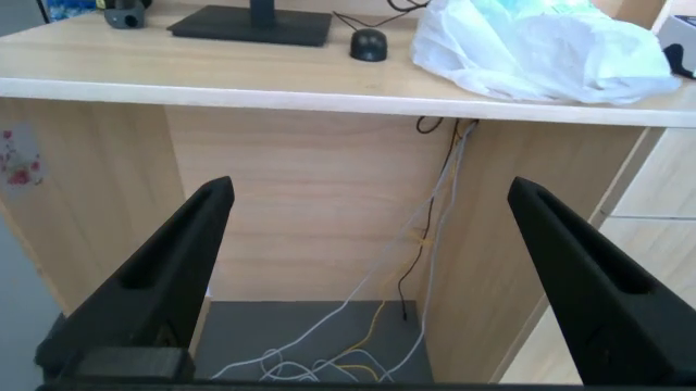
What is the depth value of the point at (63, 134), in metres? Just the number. 0.523
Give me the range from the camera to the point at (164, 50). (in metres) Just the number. 0.443
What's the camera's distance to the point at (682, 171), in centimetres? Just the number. 44.1
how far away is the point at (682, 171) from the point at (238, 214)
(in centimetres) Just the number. 89.4
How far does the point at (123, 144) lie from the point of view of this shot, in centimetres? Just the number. 65.3
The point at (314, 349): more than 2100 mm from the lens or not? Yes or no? no
